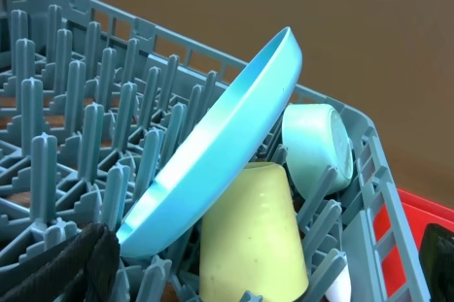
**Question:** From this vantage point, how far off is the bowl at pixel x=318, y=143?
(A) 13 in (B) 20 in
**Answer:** A

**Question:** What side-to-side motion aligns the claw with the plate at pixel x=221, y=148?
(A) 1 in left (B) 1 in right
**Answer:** A

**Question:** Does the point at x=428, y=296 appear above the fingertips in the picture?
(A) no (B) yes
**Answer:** A

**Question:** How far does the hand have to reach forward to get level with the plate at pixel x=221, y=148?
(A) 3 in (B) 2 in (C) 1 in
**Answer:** A

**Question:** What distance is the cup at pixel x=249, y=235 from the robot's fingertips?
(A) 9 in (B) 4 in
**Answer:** B

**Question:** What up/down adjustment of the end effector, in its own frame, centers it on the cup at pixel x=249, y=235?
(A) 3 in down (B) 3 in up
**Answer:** A

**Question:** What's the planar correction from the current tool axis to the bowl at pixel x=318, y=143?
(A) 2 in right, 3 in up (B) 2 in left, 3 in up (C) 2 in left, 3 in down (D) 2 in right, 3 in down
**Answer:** D

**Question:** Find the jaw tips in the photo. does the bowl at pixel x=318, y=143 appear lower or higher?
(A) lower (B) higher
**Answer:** B

